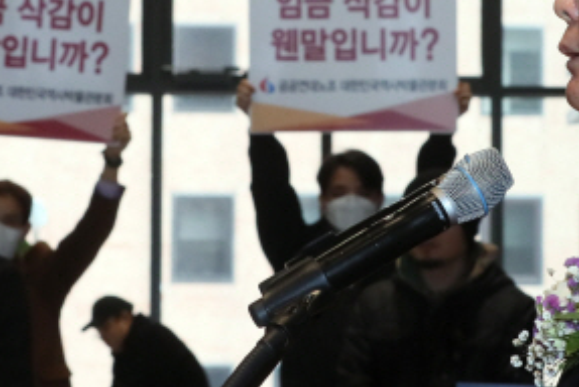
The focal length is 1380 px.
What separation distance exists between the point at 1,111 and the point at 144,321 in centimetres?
140

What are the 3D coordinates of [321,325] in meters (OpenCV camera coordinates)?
(0.10, 0.42, 4.37)

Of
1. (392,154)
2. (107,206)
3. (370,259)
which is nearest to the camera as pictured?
(370,259)

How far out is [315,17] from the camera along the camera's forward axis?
16.4ft

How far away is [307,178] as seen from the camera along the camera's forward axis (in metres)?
7.23

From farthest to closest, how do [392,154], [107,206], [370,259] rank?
[392,154] → [107,206] → [370,259]

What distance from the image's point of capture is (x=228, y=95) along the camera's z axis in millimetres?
7334

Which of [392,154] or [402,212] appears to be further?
[392,154]

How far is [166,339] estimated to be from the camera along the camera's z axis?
19.3 feet

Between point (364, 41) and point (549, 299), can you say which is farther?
point (364, 41)

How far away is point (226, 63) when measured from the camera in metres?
7.38

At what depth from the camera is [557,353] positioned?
137 centimetres

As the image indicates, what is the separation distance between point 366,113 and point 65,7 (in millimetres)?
1130

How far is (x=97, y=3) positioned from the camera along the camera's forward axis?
4.93m

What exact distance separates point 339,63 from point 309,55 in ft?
0.37

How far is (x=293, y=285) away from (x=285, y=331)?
45 millimetres

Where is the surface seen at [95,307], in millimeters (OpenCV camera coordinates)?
(-848, 499, 6073)

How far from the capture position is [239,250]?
24.0 ft

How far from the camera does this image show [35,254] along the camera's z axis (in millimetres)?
4988

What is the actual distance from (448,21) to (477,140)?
2236 mm

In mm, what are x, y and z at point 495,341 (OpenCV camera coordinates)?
(563, 406, 3775)

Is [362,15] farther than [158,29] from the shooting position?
No

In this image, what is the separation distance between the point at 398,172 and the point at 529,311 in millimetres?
3324
